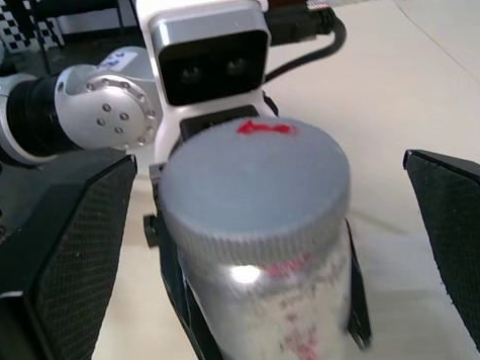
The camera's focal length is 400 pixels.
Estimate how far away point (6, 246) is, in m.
0.061
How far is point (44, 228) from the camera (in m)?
0.064
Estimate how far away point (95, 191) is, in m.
0.077
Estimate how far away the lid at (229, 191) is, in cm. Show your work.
True span ~ 4.9 cm
Edge pixels: (159, 191), (349, 191)
Span in pixels = 349 - 159 = 190 px
Depth = focal length * true span / span in pixels = 400 * 4.9 / 190 = 10.3 cm
